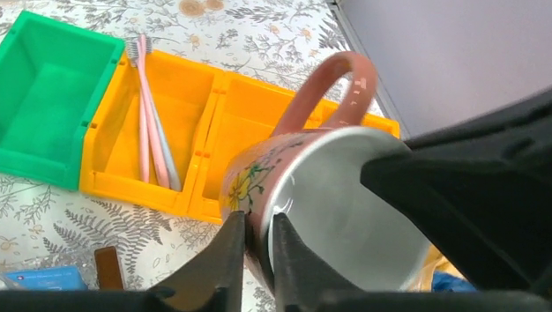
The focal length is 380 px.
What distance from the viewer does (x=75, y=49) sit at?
462mm

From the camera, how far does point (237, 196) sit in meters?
0.16

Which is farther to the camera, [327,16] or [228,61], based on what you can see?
[327,16]

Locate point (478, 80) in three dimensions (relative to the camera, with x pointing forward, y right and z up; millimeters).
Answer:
(542, 285, 106)

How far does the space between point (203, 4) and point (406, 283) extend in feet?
1.90

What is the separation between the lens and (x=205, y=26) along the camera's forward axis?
60.3cm

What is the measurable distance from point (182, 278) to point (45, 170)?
0.38 m

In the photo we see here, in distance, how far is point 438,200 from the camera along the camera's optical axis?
0.14m

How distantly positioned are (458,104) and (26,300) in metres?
0.63

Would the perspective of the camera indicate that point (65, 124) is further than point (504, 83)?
No

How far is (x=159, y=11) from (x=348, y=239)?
0.53 m

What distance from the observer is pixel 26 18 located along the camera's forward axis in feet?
1.41

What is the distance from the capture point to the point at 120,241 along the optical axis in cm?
42.1

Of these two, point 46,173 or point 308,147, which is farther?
point 46,173

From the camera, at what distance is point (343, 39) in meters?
0.68

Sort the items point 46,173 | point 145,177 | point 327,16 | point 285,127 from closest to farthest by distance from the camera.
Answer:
point 285,127
point 46,173
point 145,177
point 327,16

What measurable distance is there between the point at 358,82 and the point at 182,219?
1.109 ft

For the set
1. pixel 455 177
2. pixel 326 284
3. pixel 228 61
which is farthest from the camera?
pixel 228 61

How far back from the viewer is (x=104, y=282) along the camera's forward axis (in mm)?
328

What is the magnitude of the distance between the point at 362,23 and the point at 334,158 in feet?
2.05

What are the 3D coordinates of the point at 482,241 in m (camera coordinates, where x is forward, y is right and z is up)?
(0.138, 0.075, -0.031)

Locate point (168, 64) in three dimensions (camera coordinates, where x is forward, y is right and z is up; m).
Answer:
(0.461, -0.130, 0.110)

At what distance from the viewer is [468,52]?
0.55 metres
